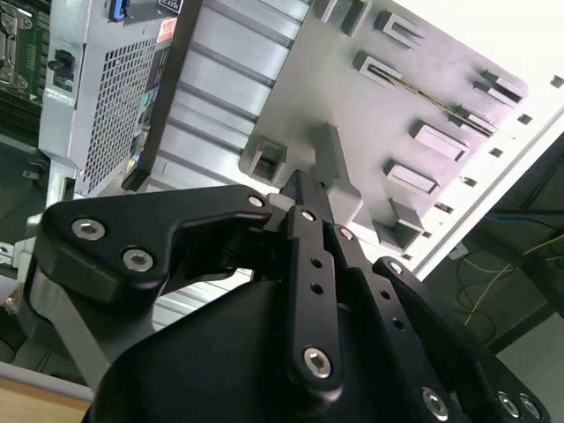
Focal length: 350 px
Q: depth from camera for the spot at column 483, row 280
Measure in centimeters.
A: 151.9 cm.
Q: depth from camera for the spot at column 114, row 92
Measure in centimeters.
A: 22.8 cm.
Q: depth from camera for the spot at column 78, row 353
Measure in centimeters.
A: 6.9 cm.
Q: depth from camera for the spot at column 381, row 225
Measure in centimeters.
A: 40.9 cm.
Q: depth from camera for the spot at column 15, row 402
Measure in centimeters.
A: 92.8 cm.
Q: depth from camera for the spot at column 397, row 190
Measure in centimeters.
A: 38.6 cm.
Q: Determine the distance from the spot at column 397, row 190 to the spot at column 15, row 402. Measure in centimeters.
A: 113.7 cm.
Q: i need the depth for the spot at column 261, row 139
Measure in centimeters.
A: 36.2 cm.
